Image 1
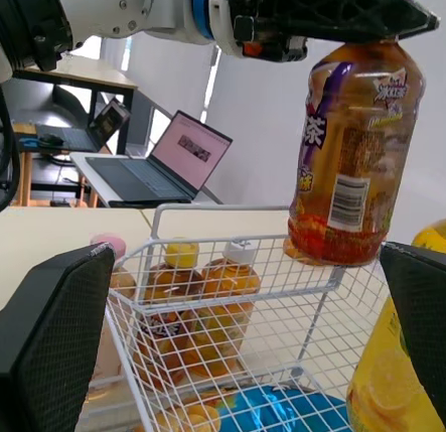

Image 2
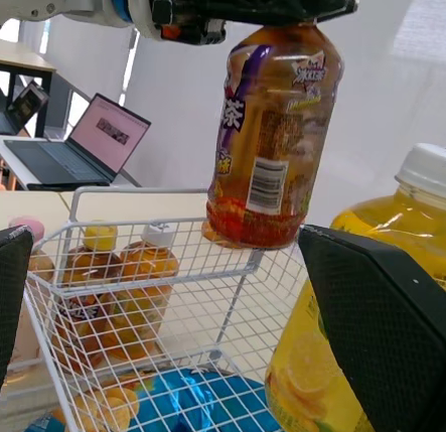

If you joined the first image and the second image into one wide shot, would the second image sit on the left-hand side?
No
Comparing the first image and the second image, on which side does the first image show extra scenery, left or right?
Left
